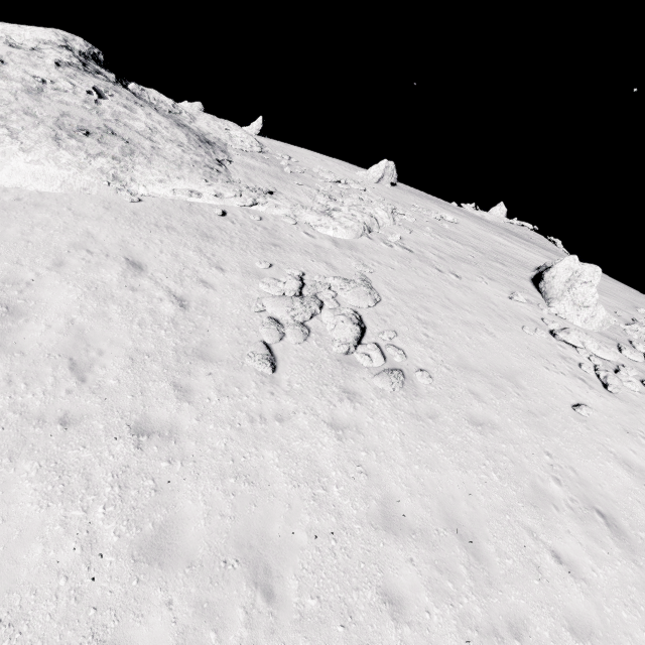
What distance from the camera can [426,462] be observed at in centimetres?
779

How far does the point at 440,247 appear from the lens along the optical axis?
790 inches

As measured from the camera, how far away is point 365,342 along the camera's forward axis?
10555 mm

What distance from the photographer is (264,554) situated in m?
5.59

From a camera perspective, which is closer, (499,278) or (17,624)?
(17,624)

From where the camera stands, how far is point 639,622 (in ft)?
21.1

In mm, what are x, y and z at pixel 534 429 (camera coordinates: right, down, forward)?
(6306, 3190, 9586)

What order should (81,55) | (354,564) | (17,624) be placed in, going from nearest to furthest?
(17,624), (354,564), (81,55)

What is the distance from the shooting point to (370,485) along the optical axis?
22.9 ft

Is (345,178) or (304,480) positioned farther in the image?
(345,178)

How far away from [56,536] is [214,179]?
1662 cm

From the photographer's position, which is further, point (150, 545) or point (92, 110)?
point (92, 110)

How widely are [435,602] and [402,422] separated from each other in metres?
3.60

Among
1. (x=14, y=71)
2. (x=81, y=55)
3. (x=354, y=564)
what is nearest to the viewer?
(x=354, y=564)

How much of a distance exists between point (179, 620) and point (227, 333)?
19.8ft

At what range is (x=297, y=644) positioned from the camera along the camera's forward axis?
491 cm

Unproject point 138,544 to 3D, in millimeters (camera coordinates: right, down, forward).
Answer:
(-2981, 3601, 5227)

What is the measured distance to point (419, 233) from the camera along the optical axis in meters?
21.3

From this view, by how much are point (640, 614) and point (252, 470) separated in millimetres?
8417

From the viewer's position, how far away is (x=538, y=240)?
4644cm

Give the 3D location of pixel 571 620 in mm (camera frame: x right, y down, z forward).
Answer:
(4755, 5678, 6148)

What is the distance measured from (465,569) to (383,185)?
3275 cm

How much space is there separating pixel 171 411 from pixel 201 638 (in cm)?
384
